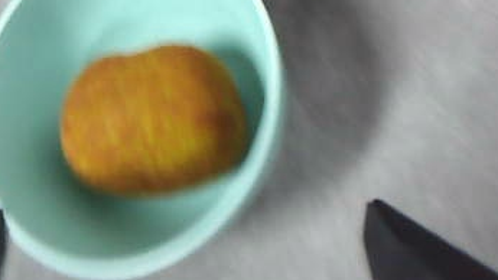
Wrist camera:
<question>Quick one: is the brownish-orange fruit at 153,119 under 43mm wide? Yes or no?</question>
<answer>no</answer>
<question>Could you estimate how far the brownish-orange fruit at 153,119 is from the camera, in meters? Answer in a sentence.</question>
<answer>The camera is separated from the brownish-orange fruit at 153,119 by 0.225m.</answer>
